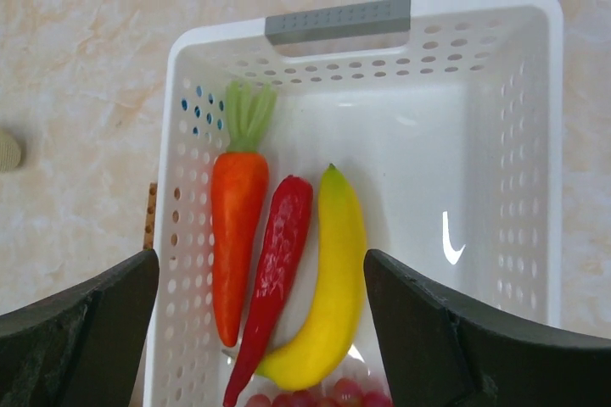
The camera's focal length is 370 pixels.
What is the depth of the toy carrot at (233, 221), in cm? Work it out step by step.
Physical span ~ 17.9 cm
Edges: (218, 332), (252, 92)
Apparent span = sqrt((252 - 218)**2 + (332 - 92)**2) = 242 px
Distance from the camera = focal length * physical span / apparent span = 370 * 17.9 / 242 = 27.4 cm
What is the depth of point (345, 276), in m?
0.233
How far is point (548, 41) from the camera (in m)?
0.168
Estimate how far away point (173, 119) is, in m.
0.232
